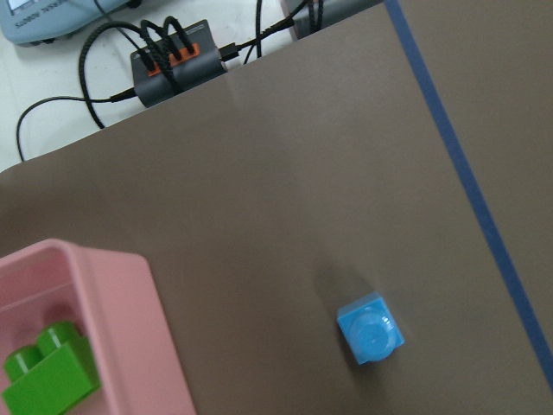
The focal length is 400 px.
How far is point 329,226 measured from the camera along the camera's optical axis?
0.298 m

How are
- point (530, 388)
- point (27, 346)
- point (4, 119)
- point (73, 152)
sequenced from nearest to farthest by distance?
point (530, 388) < point (27, 346) < point (73, 152) < point (4, 119)

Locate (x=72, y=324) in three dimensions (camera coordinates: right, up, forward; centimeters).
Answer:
(-15.6, -9.0, 30.3)

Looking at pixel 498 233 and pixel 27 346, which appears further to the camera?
pixel 27 346

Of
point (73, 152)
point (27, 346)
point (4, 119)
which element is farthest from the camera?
point (4, 119)

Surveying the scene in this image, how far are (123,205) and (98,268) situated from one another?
9.9 centimetres

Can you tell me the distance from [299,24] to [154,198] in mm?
223

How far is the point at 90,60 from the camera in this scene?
459mm

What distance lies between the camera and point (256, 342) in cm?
29.7

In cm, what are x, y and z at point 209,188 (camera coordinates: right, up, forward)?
(-5.3, 1.4, 31.4)

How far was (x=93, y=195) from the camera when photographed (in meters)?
0.327

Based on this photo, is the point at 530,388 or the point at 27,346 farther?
the point at 27,346

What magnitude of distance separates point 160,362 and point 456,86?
0.940 ft

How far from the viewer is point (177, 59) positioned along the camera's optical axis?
405 mm

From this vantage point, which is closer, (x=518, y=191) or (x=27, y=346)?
(x=518, y=191)

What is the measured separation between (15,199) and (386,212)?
304mm

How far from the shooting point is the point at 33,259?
22.9 centimetres

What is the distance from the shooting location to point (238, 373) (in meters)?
0.297

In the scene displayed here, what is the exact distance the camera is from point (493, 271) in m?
0.279

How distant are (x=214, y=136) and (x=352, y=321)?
0.174 meters

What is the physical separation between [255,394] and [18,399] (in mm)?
169

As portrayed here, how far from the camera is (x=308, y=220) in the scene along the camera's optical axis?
30.0cm

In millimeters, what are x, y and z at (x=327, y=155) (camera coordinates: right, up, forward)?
(38, 39, 303)
